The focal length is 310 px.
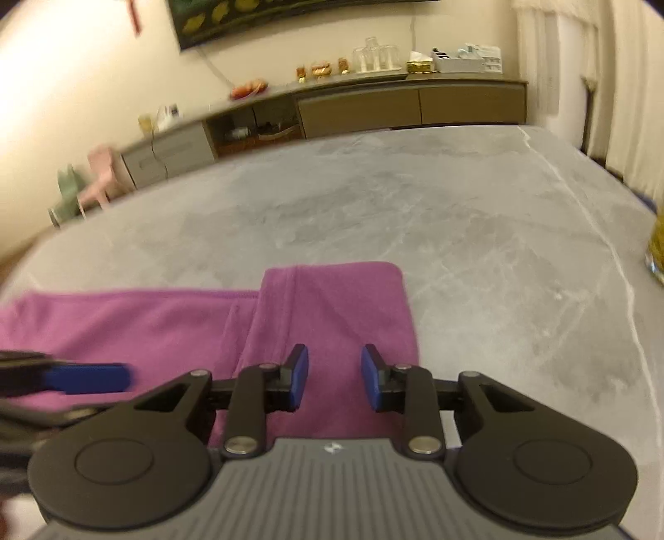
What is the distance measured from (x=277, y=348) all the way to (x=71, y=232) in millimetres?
725

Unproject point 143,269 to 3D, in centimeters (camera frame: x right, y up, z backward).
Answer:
(-22.6, 1.5, -32.6)

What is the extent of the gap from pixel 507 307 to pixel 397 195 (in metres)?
0.182

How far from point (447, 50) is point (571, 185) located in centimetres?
167.9

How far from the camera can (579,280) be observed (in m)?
0.196

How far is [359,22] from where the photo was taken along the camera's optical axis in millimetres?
1287

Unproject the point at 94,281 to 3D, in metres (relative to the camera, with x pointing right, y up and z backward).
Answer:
(-0.327, 0.000, -0.340)

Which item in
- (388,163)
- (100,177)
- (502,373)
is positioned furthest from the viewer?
(100,177)

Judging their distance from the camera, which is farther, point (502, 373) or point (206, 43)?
point (206, 43)

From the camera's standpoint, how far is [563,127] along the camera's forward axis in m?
1.196

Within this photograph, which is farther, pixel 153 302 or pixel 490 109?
pixel 490 109

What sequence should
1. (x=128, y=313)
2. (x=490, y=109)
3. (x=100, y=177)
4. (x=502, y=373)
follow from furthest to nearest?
1. (x=100, y=177)
2. (x=490, y=109)
3. (x=128, y=313)
4. (x=502, y=373)

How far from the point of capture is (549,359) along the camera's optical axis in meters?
0.160

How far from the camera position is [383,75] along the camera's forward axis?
1246 mm

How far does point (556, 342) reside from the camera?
0.167 m

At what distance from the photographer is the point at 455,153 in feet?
1.300

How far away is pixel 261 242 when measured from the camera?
312 mm

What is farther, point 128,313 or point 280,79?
point 280,79

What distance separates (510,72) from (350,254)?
1987 mm

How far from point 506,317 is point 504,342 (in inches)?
0.83

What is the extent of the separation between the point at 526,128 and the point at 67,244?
0.962 metres

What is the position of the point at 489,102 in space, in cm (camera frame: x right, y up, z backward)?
(79.6, 90.3, -123.7)

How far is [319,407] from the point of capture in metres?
0.135
